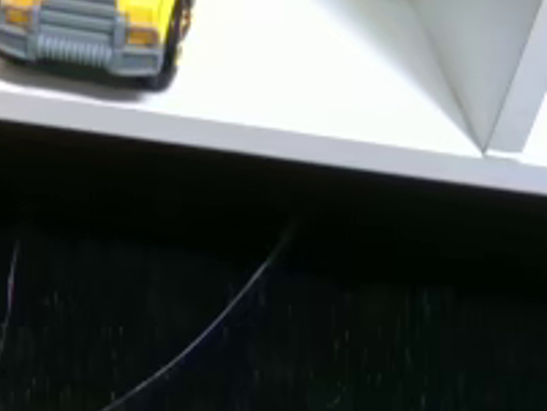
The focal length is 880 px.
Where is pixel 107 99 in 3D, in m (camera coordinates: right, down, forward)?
(-0.056, -0.035, 0.290)

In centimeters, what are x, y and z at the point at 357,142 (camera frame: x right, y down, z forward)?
(2.6, -2.1, 30.2)

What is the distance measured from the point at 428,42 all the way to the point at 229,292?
0.133 meters

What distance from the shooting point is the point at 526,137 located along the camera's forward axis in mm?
309

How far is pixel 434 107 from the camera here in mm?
330

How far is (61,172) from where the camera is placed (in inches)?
16.33

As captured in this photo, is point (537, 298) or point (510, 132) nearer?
point (510, 132)

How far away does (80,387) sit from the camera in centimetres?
30.5

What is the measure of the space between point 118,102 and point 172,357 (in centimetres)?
10.0

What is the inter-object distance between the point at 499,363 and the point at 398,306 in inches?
1.76

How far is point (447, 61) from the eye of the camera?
0.359m

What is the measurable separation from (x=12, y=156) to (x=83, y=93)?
0.148 metres

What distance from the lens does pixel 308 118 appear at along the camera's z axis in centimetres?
30.7

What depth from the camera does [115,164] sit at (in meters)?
0.430

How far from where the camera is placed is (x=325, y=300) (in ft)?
1.239

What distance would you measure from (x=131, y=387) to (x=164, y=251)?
3.31 inches

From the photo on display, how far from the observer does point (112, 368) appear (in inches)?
12.46

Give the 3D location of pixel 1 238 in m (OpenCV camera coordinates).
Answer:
(-0.117, 0.014, 0.365)

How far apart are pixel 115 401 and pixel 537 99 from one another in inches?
6.76
